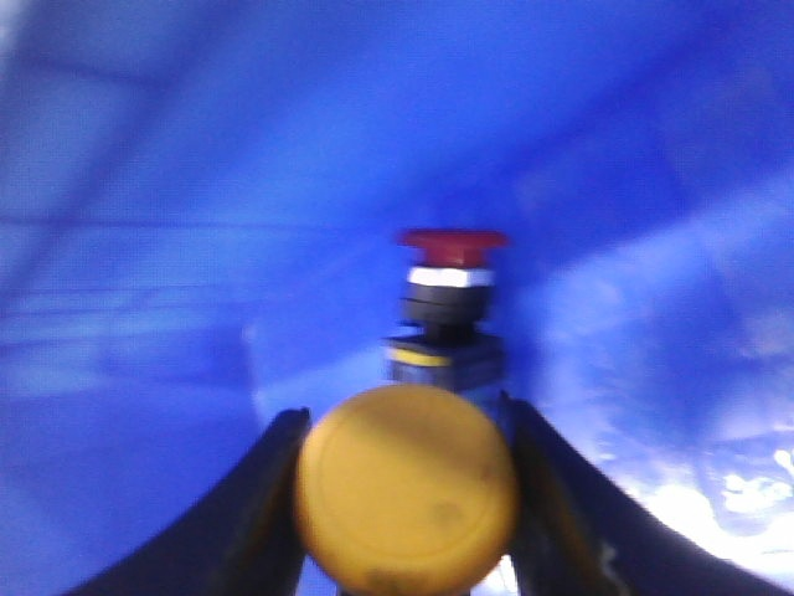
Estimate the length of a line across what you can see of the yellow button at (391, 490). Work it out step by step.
True size ≈ 3.4 cm
Edges: (297, 490), (516, 490)
Apparent size = 516 − 297 = 219 px
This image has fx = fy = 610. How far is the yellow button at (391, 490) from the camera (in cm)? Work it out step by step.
Distance from the camera = focal length × true size ÷ apparent size = 610 × 3.4 ÷ 219 = 9.5 cm
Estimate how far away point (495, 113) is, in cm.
18.0
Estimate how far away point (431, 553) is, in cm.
8.9
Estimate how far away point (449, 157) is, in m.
0.201
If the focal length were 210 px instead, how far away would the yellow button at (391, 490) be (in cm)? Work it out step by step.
Distance from the camera = focal length × true size ÷ apparent size = 210 × 3.4 ÷ 219 = 3.3 cm
